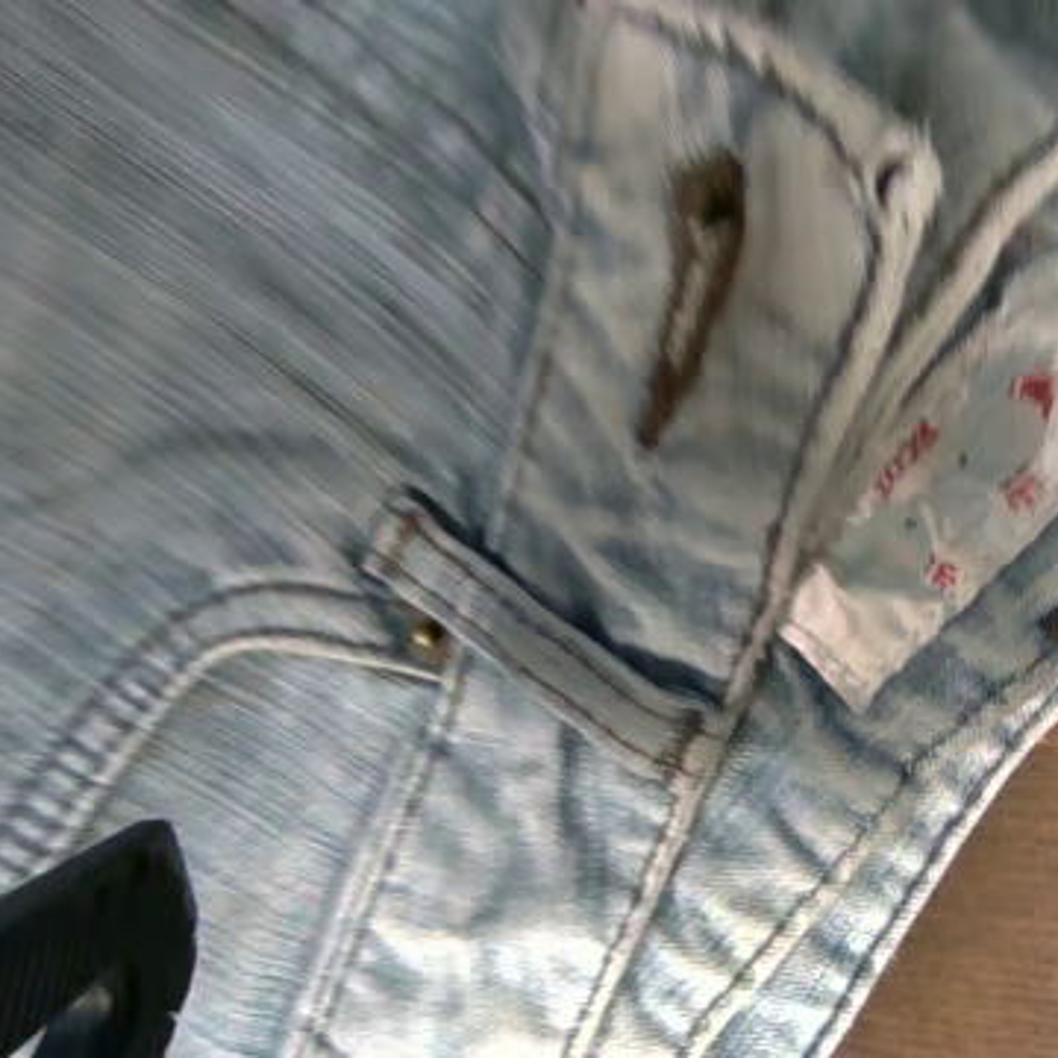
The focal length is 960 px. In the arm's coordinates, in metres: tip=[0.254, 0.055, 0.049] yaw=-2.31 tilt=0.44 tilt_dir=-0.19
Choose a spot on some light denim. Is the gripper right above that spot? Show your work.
Light denim: at (198, 409)
Where the gripper would land: (689, 804)
Error right in the image ≈ -0.070 m
Error up in the image ≈ 0.047 m
Image right, in the arm's axes = (cos(yaw), sin(yaw)) = (cos(-2.31), sin(-2.31)) = (-0.674, -0.739)
Image up, in the arm's axes = (-sin(yaw), cos(yaw)) = (0.739, -0.674)
Move = error right × image right + error up × image up = -0.070 × (-0.674, -0.739) + 0.047 × (0.739, -0.674) = (0.082, 0.020) m
Target = tip + move = (0.254, 0.055) + (0.082, 0.020) = (0.336, 0.075) m
Length of the move = √(0.082² + 0.020²) = 0.084 m
Lined up (within 0.02 m)? 0.084 ≥ 0.02, so no
